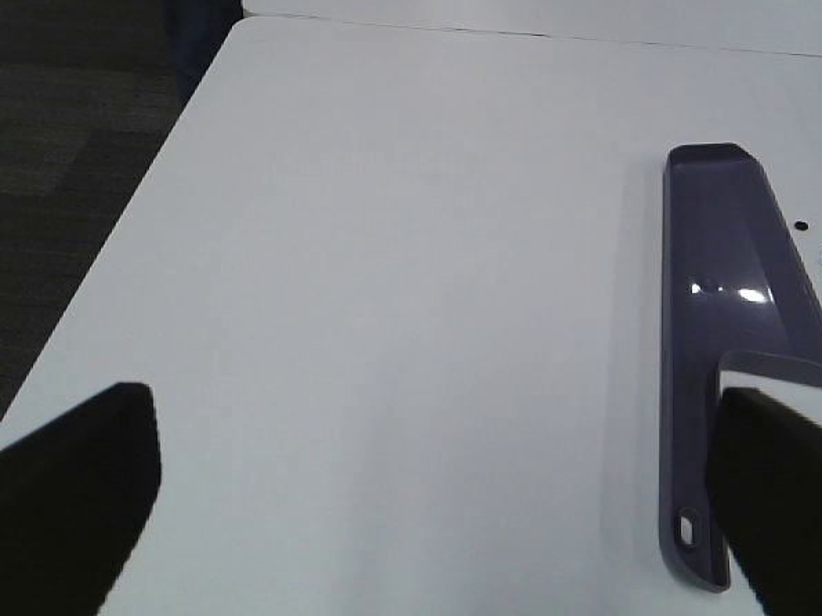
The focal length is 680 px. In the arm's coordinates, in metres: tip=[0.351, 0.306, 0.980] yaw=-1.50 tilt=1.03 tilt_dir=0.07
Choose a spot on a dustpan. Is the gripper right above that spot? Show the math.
Dustpan: pixel (732, 272)
Going straight down, the gripper lands: below the image
Error right in the image ≈ 0.199 m
Error up in the image ≈ 0.219 m
Image right, in the arm's axes = (cos(yaw), sin(yaw)) = (cos(-1.50), sin(-1.50)) = (0.071, -0.997)
Image up, in the arm's axes = (-sin(yaw), cos(yaw)) = (0.997, 0.071)
Move = error right * image right + error up * image up = 0.199 * (0.071, -0.997) + 0.219 * (0.997, 0.071) = (0.232, -0.183) m
New position = tip + move = (0.351, 0.306) + (0.232, -0.183) = (0.583, 0.123) m
Length of the move = sqrt(0.232^2 + (-0.183)^2) = 0.295 m
Lined up (within 0.02 m)? 0.295 >= 0.02, so no
